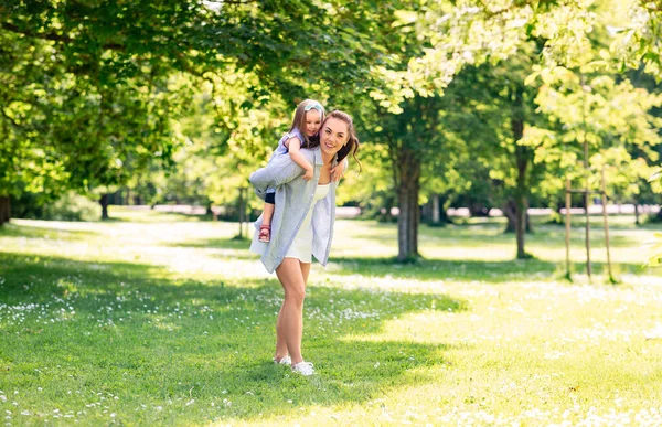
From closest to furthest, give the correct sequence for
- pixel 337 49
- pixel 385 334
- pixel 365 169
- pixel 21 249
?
1. pixel 385 334
2. pixel 337 49
3. pixel 21 249
4. pixel 365 169

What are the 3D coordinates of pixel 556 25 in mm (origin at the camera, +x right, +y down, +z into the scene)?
(2606, -2167, 9055)

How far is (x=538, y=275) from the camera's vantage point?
20.3 meters

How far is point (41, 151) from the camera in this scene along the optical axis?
20.5 m

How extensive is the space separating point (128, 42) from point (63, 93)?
6.01 metres

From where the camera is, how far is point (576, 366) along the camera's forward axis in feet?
24.8

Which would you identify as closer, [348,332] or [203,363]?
[203,363]

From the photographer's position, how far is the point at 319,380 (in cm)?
691

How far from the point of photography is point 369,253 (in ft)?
103

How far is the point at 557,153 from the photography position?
17672 millimetres

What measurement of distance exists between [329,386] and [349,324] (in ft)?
12.8

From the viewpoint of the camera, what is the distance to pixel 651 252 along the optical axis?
22.3ft

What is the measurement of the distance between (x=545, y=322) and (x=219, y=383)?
5676 mm

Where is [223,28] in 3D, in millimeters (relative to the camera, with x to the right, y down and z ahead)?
(-1695, -2921, 12352)

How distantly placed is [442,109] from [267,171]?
17.0 m

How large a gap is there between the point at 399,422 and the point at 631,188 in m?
17.0

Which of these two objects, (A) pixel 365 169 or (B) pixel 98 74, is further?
(A) pixel 365 169

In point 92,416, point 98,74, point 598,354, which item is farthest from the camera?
point 98,74

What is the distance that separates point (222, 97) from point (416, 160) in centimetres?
910

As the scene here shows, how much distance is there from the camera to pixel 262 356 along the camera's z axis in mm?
8148

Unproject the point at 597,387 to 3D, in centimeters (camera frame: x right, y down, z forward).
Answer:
(225, 147, 661)

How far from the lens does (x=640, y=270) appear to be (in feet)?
73.5

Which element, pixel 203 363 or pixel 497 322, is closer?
pixel 203 363
